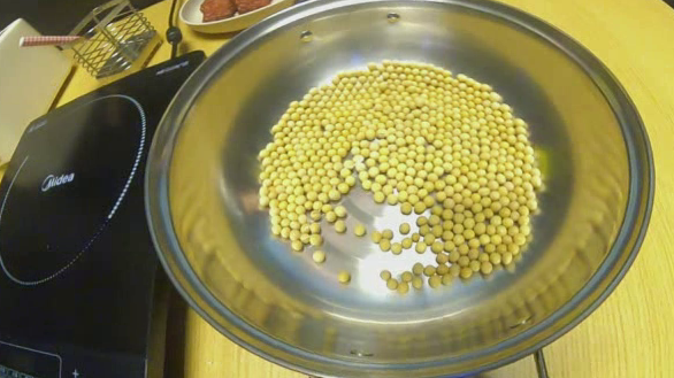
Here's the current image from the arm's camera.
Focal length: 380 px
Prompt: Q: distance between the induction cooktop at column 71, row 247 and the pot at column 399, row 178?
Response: roughly 241 mm

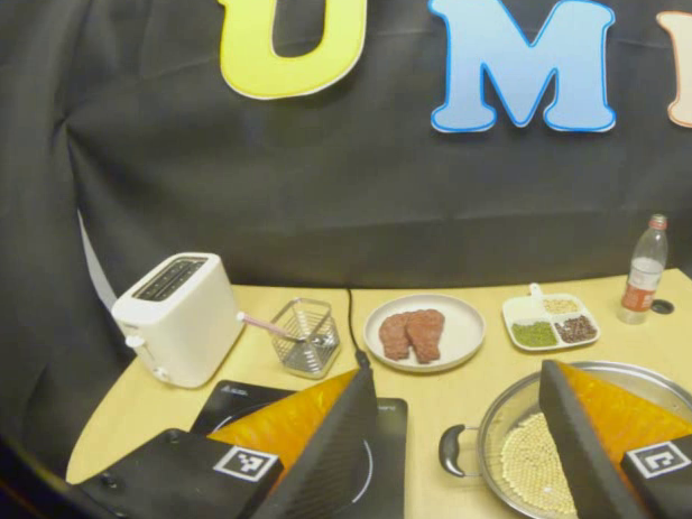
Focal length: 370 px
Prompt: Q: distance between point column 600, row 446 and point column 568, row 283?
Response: roughly 720 mm

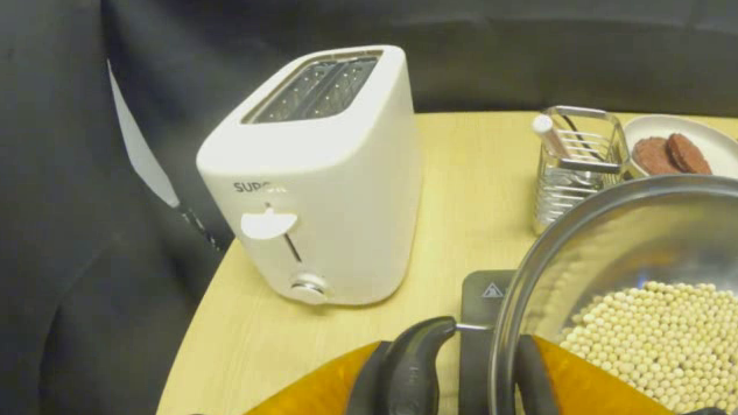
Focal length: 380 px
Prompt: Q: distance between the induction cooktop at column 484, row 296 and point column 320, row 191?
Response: roughly 138 mm

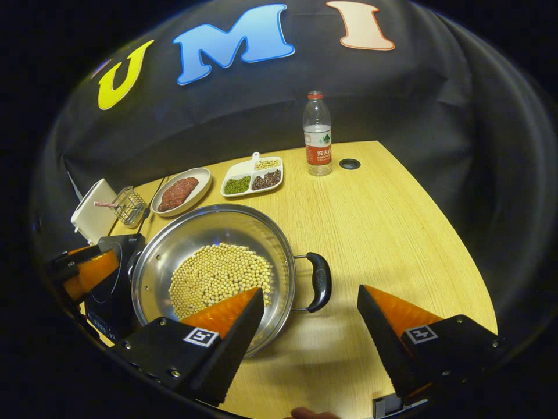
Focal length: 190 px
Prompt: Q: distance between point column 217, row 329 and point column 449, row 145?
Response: roughly 776 mm

